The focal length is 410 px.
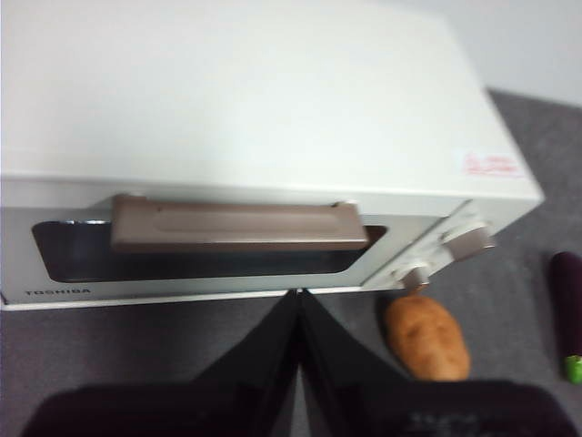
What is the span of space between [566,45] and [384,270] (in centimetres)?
59.0

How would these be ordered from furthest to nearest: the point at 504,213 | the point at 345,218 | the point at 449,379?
the point at 449,379, the point at 504,213, the point at 345,218

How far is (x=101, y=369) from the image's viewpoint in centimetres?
33.2

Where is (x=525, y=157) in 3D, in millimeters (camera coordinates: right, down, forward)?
(370, -101, 676)

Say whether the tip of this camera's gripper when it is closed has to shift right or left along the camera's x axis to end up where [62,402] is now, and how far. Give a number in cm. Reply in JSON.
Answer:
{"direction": "left", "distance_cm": 3.2}

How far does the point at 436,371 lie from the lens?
1.220 feet

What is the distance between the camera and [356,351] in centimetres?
9.0

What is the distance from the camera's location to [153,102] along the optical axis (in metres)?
0.22

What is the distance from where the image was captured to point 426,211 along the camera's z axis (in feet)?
0.89

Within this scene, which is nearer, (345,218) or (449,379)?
(345,218)

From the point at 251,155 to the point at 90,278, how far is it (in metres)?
0.15

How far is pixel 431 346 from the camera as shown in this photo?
37.8 cm

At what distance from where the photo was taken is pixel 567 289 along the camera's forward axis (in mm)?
509

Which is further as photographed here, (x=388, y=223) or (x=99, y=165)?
(x=388, y=223)

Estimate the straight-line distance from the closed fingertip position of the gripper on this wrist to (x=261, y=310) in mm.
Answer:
285

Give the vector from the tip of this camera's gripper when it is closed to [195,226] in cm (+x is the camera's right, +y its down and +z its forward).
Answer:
(-5.3, -2.6, 8.4)

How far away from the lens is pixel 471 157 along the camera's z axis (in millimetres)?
280

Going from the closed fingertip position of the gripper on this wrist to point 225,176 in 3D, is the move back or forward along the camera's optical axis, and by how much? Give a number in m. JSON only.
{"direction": "forward", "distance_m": 0.090}

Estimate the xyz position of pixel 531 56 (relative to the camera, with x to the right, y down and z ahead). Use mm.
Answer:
(395, -275, 702)

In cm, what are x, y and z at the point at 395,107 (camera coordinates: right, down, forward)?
(6.6, -7.6, 28.2)

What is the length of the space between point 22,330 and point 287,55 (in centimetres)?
29.4

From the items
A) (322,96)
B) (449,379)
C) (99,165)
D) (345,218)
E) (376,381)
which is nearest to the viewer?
(376,381)

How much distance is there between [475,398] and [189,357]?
33.8 cm

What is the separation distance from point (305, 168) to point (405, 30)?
0.18 m

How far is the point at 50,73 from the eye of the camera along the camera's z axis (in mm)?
212

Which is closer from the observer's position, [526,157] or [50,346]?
[50,346]

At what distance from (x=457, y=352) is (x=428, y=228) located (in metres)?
0.15
